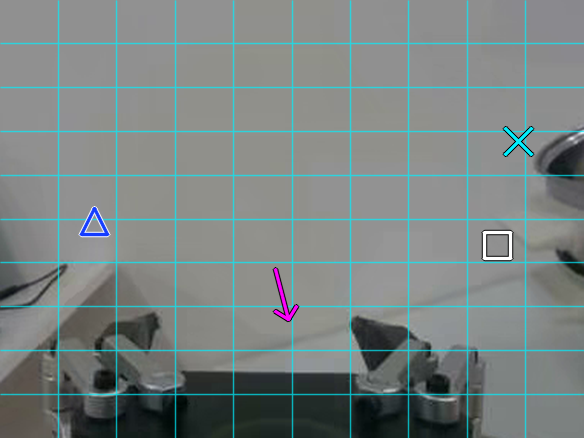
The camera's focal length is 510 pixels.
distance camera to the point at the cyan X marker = 68.2 cm
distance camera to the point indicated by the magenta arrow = 75.1 cm
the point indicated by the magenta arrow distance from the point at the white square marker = 30.5 cm
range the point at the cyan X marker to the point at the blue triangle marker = 59.7 cm
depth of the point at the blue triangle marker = 72.5 cm
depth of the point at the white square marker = 71.6 cm
